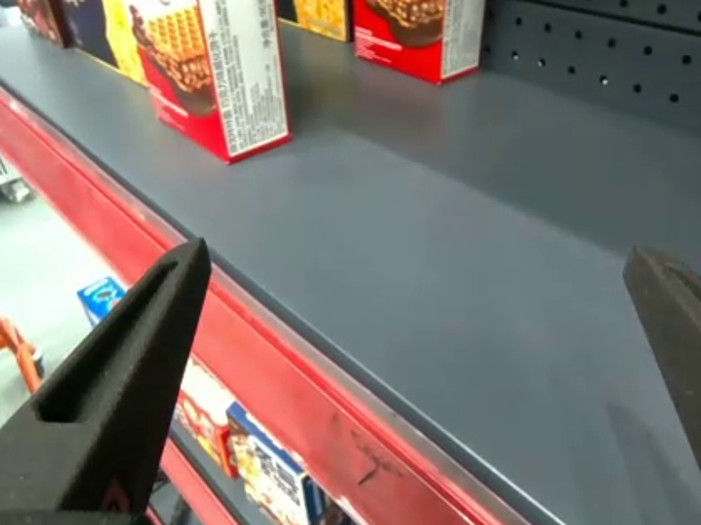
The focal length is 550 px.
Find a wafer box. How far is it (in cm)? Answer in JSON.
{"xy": [415, 10], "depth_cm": 41.7}
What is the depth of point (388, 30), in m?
0.445
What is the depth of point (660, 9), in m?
0.357
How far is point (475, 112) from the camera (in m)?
0.391
